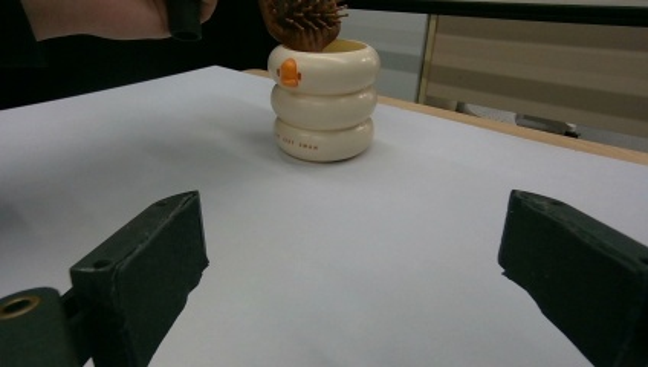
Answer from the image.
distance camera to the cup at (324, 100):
0.287 meters.
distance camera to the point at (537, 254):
0.084 meters.
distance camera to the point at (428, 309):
0.180 meters.
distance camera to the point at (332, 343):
0.163 meters.
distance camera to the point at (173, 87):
0.531 meters.
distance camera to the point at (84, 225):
0.238 meters.
